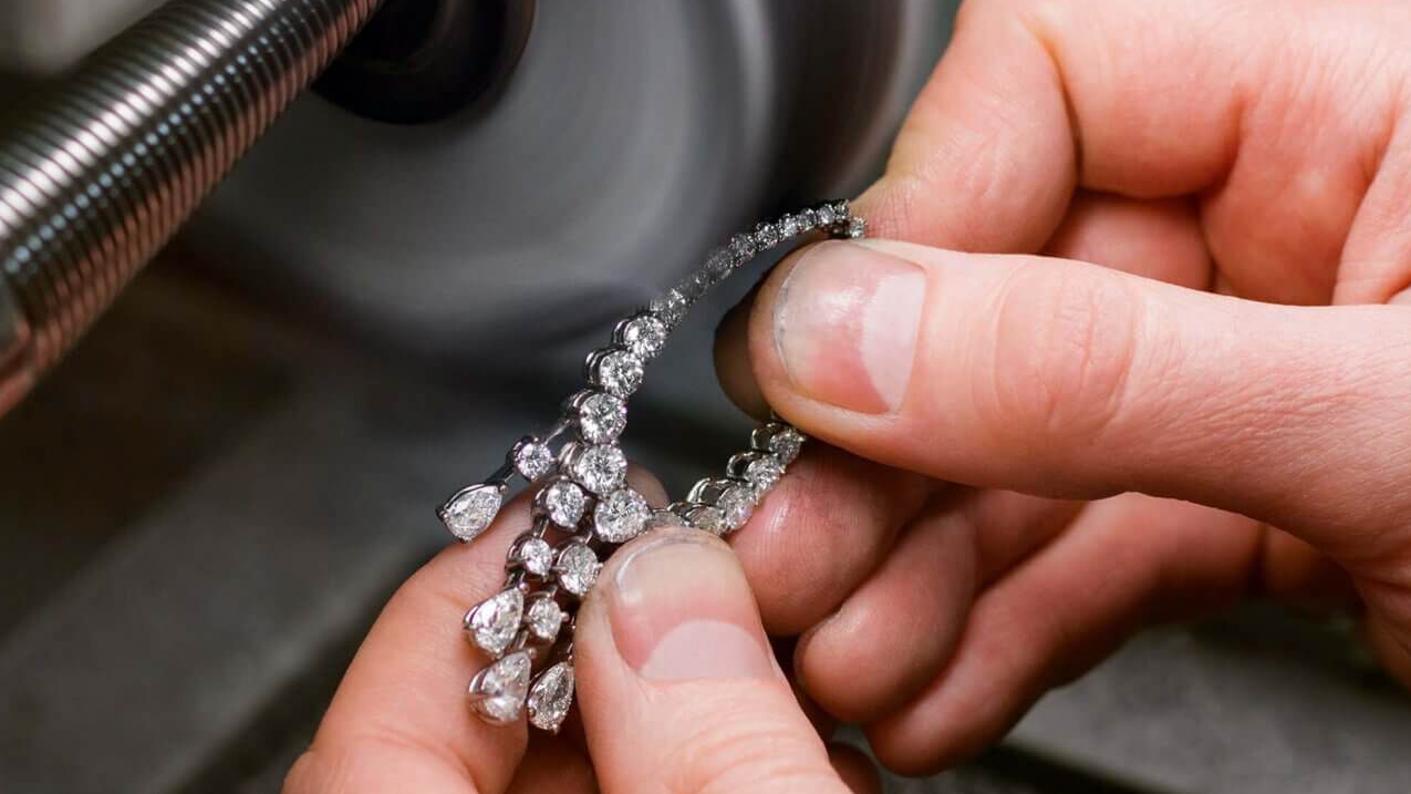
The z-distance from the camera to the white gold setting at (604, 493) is 0.336 metres.
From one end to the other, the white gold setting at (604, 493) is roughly 0.067 metres.
